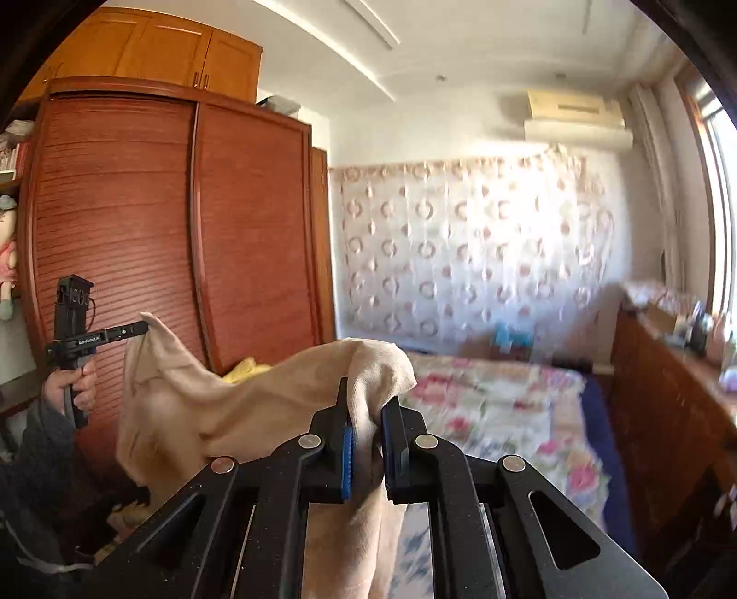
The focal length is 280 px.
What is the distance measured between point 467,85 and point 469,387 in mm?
2207

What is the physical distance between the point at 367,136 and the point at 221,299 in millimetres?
1913

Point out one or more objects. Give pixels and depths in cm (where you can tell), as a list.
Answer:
- patterned curtain (461, 249): 203.9 cm
- red-brown wardrobe (138, 230): 75.0 cm
- beige garment (240, 406)

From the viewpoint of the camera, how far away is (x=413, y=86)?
5.694ft

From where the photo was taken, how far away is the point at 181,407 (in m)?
0.192

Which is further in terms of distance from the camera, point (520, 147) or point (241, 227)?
point (520, 147)

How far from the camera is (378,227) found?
2290mm

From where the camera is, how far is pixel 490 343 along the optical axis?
2.102m

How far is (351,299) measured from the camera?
259.3cm

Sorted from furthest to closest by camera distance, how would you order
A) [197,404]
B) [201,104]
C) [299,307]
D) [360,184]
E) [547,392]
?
[360,184]
[299,307]
[547,392]
[201,104]
[197,404]

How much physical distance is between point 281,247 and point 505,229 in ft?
5.044

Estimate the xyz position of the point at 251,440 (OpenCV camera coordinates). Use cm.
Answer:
(-6.7, 7.1, 15.0)

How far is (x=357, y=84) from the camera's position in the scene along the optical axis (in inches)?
66.22

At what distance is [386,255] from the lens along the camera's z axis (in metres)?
2.328

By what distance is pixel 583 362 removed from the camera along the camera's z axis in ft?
5.478

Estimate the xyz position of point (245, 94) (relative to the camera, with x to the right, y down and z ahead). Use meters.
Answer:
(-0.638, -1.183, 1.077)

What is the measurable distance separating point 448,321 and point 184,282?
1.869m

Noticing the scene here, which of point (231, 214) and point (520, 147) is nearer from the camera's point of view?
point (231, 214)
